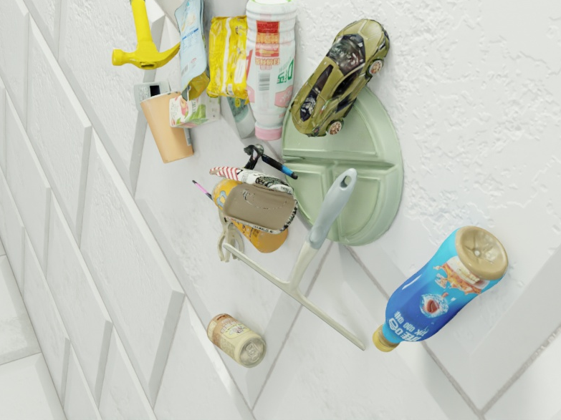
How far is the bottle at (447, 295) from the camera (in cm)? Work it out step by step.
Edge pixels: (372, 341), (497, 238)
Physical size across the line of sight ≈ 17.8 cm
Size in pixels = √((497 − 372)² + (341 − 238)²) = 162 px
Focal length ≈ 660 px
Distance from the camera = focal length × physical size ÷ size in pixels = 660 × 17.8 ÷ 162 = 72.5 cm
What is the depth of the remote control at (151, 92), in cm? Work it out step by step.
Edge pixels: (135, 101), (167, 82)
Physical size across the line of sight ≈ 7.6 cm
Size in pixels = √((167 − 135)² + (101 − 82)²) = 37 px
Distance from the camera = focal length × physical size ÷ size in pixels = 660 × 7.6 ÷ 37 = 135.6 cm
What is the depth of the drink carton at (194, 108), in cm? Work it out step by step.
Edge pixels: (169, 110), (220, 110)
Physical size across the line of sight ≈ 8.9 cm
Size in pixels = 220 − 169 = 51 px
Distance from the camera = focal length × physical size ÷ size in pixels = 660 × 8.9 ÷ 51 = 115.2 cm
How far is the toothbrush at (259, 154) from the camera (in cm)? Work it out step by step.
Edge pixels: (245, 165), (298, 176)
Physical size across the line of sight ≈ 7.9 cm
Size in pixels = √((298 − 245)² + (176 − 165)²) = 54 px
Distance from the camera = focal length × physical size ÷ size in pixels = 660 × 7.9 ÷ 54 = 96.6 cm
